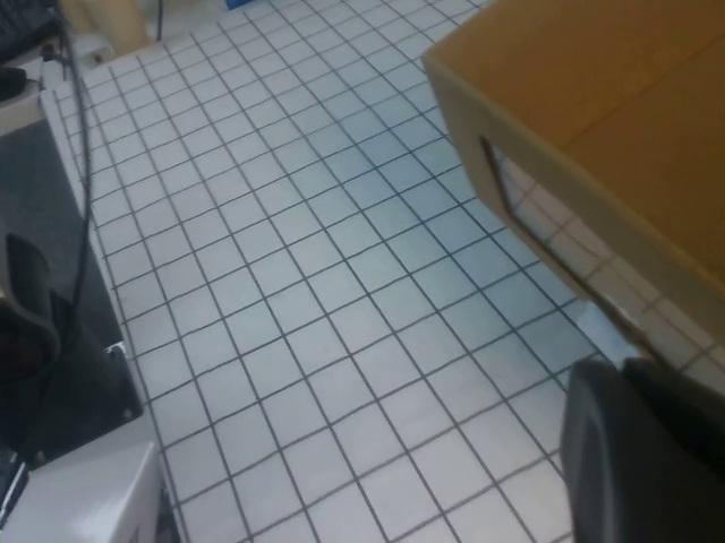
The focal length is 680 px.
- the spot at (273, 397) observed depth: 532 mm
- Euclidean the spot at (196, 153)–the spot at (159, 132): 75 mm
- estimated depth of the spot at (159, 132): 815 mm
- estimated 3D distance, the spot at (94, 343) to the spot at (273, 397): 143 mm
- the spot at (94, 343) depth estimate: 529 mm
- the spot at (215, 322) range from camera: 595 mm
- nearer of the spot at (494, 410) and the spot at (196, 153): the spot at (494, 410)
